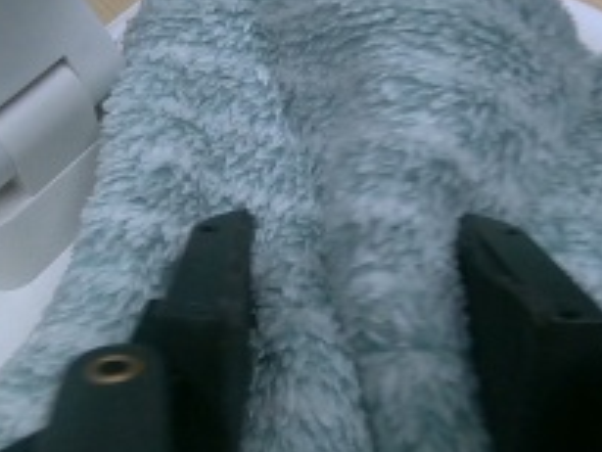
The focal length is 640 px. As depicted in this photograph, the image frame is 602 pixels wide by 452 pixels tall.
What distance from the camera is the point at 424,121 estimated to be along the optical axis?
102 millimetres

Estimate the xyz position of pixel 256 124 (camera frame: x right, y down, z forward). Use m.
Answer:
(-0.008, -0.018, 0.116)

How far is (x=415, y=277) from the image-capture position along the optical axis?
0.303 ft

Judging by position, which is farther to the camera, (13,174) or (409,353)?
(13,174)

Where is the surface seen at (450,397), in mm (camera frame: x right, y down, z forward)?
(20, 23, 84)

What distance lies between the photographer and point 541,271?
0.08 meters

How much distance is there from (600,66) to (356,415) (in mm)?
82

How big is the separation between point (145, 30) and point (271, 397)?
74 millimetres

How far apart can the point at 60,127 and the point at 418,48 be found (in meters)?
0.07

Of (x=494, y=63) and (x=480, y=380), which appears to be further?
(x=494, y=63)

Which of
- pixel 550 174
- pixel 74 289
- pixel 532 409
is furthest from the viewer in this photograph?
pixel 550 174

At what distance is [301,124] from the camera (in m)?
0.12

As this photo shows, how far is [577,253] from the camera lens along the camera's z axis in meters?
0.10

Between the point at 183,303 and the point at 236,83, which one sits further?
the point at 236,83

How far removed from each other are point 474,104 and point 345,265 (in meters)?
0.04

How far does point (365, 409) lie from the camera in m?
0.09

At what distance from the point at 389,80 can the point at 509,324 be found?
48mm

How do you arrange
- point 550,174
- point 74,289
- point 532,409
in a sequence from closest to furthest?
point 532,409 < point 74,289 < point 550,174

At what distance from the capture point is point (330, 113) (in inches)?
4.48

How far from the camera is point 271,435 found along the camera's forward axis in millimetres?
82

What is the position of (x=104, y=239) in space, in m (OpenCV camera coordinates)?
(-0.030, 0.002, 0.097)

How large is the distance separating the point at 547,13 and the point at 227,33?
6.3 cm

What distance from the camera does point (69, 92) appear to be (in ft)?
0.37
